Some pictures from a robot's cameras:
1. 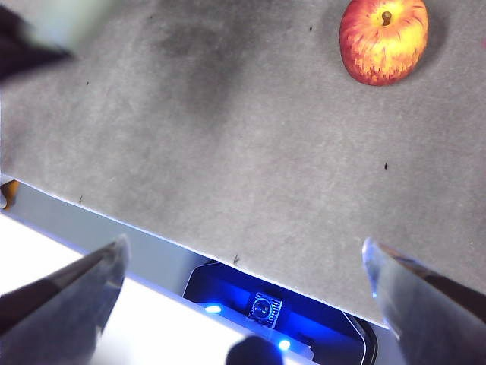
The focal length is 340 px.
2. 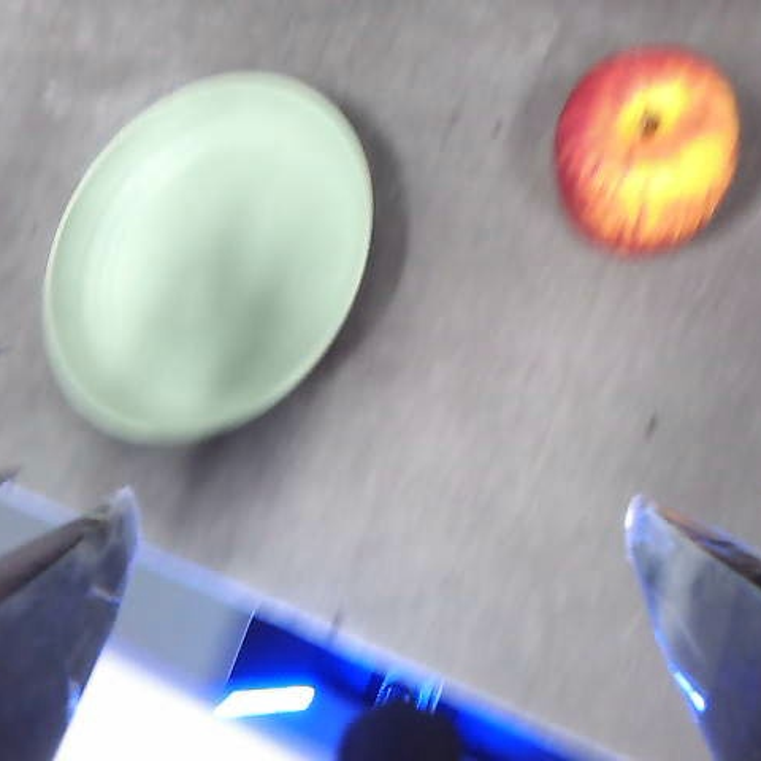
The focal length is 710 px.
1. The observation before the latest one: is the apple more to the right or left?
right
